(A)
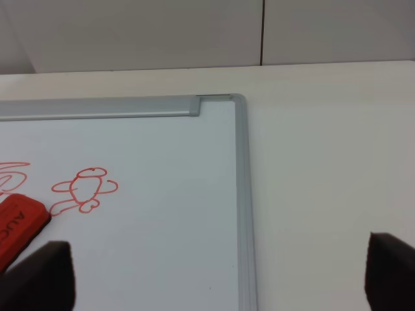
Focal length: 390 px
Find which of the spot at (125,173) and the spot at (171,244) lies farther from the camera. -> spot at (125,173)
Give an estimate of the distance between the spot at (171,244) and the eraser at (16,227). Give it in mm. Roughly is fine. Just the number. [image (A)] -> 174
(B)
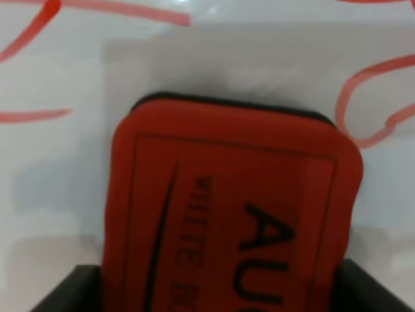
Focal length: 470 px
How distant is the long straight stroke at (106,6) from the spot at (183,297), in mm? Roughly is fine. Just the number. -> 74
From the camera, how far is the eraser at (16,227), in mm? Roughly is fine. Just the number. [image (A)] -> 438
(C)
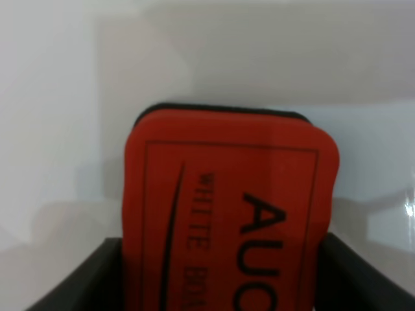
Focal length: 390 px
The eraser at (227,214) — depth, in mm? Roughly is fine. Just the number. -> 107
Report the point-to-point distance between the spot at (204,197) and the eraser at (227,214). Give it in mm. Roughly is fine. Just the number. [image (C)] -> 8
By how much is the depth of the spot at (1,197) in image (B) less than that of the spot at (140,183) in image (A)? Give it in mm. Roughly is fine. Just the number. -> 367
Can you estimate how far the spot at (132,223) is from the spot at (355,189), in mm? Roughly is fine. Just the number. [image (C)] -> 75
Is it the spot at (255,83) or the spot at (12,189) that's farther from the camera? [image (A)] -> spot at (255,83)
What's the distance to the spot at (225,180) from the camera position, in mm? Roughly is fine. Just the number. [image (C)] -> 105
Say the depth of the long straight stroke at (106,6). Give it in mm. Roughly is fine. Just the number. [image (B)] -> 120
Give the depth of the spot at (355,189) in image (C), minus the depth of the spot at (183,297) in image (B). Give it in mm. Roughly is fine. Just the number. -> 22
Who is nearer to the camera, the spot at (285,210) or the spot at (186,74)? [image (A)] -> spot at (285,210)
